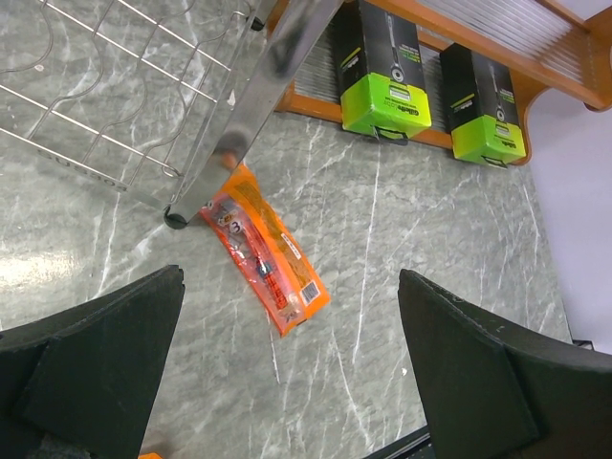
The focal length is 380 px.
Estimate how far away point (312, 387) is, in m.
0.401
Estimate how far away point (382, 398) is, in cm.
44.5
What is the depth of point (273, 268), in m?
0.379
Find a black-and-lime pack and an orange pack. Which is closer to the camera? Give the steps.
Black-and-lime pack: at (381, 80), depth ≈ 42.9 cm
Orange pack: at (250, 229), depth ≈ 37.4 cm
Depths: 37.4 < 42.9
Closer: orange pack
